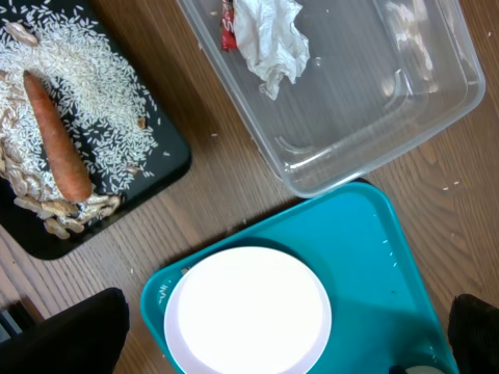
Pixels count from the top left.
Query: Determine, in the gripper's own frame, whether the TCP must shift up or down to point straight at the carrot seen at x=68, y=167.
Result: Down
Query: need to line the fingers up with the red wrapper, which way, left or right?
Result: Left
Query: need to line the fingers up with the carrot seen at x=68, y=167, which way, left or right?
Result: Left
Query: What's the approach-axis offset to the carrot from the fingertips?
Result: ~21.7cm
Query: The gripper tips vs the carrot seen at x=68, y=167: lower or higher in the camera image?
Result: Lower
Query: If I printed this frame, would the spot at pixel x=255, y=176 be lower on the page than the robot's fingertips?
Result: No
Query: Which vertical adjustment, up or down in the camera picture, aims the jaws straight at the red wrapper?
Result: Up
